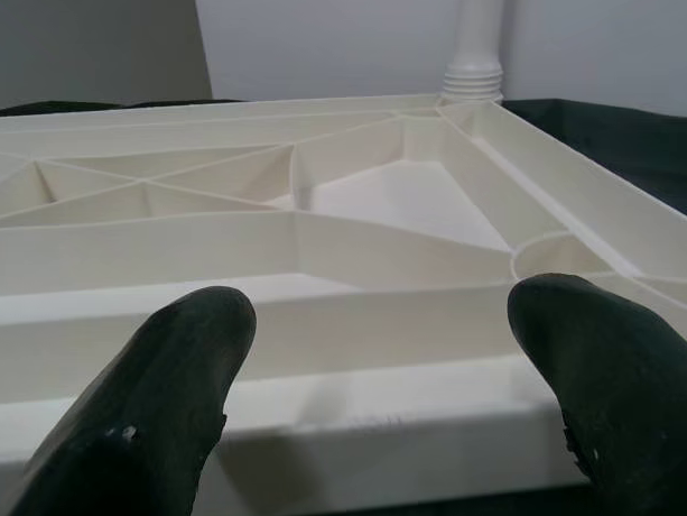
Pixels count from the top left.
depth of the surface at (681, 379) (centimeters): 6.2
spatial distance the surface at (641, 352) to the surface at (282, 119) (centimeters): 27.8
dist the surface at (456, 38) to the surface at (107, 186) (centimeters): 28.9
